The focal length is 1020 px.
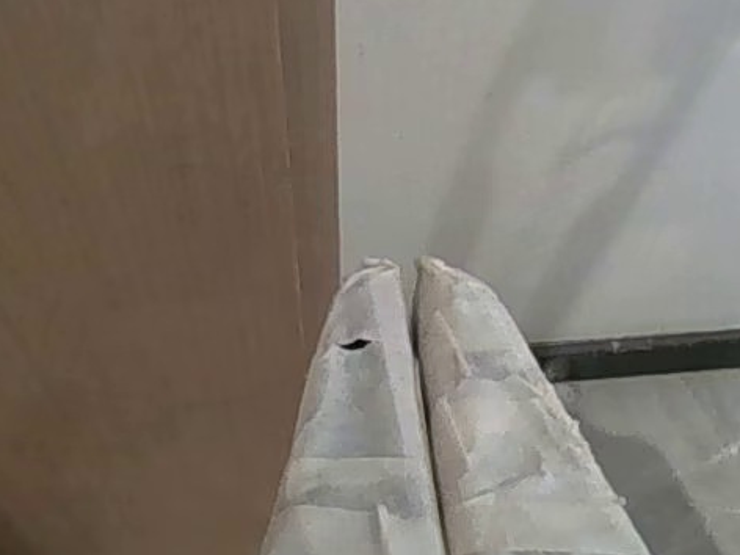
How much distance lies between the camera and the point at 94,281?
1.226 feet

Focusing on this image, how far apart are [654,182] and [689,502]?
0.279 meters

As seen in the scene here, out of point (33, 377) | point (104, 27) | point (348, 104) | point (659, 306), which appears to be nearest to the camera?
point (104, 27)

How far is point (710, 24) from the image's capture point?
525mm

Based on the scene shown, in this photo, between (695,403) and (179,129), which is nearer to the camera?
(179,129)

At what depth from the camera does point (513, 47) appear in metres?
0.525

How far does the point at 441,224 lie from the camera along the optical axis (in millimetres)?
651

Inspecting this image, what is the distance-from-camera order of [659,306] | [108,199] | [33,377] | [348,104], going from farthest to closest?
[659,306] > [348,104] > [33,377] > [108,199]

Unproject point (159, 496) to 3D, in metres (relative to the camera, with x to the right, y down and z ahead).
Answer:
(-0.117, 0.121, 0.555)

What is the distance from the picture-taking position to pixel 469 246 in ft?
2.221

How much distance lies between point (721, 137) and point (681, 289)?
17.4 centimetres

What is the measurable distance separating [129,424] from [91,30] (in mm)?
248

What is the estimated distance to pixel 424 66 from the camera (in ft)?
1.735

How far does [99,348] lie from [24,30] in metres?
0.173

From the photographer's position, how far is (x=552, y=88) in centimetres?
55.3

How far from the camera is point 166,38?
0.918 feet

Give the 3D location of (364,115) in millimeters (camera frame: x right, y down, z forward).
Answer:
(-4, -86, 557)

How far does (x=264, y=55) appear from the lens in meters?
0.290

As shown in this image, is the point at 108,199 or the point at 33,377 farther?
the point at 33,377

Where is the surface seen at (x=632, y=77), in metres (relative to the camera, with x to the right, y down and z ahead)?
(0.136, -0.104, 0.552)

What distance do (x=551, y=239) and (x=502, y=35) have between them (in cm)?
19.3

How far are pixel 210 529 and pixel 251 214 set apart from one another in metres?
0.315

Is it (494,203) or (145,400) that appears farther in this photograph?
(494,203)
